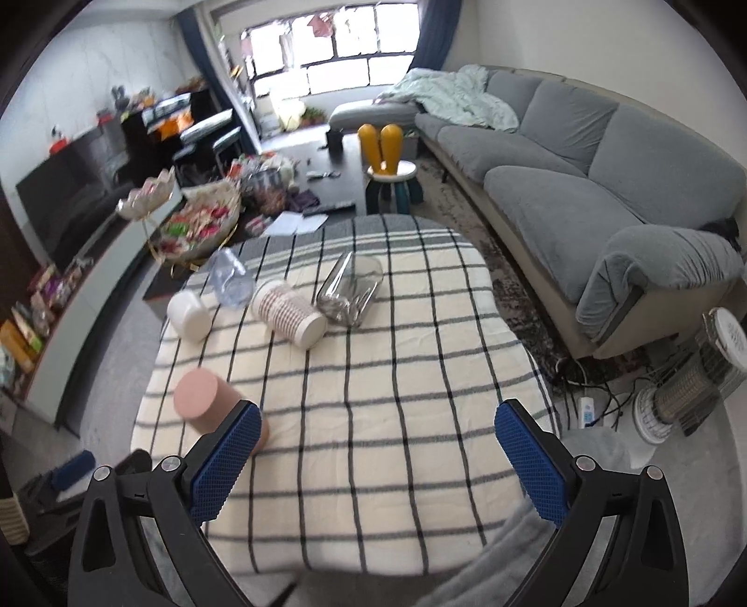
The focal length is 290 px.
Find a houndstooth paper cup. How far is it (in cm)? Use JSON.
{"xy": [278, 304], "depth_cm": 35.7}
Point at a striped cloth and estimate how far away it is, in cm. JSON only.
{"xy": [382, 469], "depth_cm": 27.5}
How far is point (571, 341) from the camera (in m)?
0.677
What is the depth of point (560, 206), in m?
0.725
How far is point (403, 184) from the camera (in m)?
1.362
